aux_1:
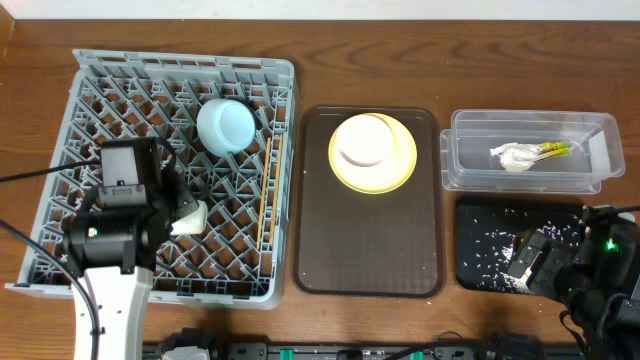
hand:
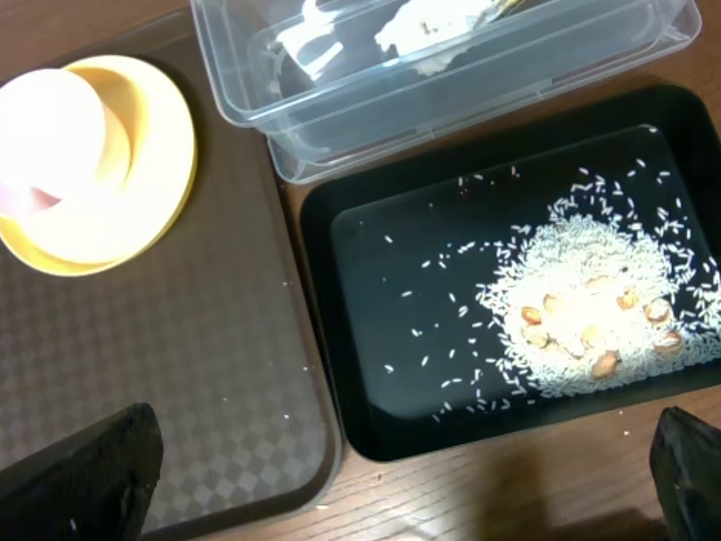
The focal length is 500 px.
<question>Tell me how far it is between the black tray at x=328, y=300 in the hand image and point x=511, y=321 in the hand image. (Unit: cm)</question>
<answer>12.7</answer>
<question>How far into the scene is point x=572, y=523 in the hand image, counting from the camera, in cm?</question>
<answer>30.3</answer>
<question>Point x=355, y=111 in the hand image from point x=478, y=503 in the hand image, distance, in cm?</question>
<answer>26.5</answer>
